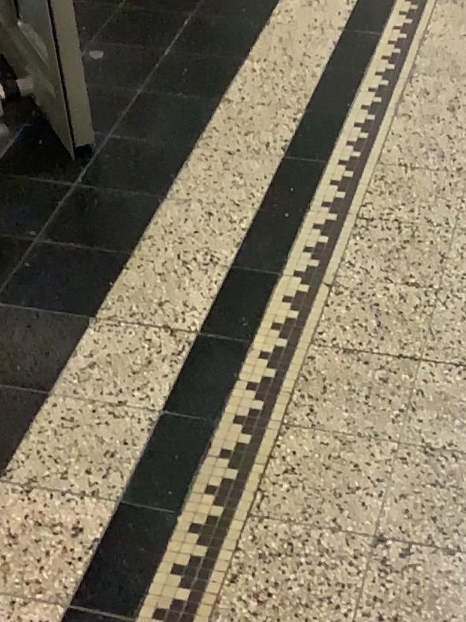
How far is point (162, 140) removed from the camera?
277 centimetres

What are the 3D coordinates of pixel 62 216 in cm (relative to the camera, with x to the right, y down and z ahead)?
(-35, -19, 257)

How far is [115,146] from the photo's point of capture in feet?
9.06

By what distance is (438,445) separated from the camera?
202 cm

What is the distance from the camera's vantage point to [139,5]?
326cm

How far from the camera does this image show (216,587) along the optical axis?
1851 mm

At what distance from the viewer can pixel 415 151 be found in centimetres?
268

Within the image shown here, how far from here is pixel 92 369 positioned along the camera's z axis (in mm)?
2215

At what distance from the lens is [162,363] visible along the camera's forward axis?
87.3 inches

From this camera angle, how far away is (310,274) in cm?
238
